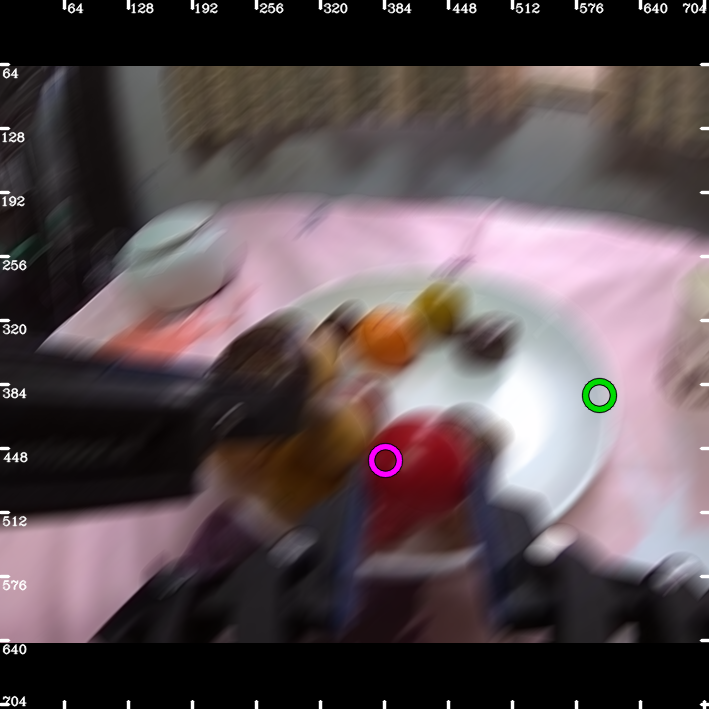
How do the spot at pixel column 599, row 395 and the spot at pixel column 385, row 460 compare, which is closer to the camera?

spot at pixel column 385, row 460

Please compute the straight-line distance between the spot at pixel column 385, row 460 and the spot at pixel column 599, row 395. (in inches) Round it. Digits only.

7

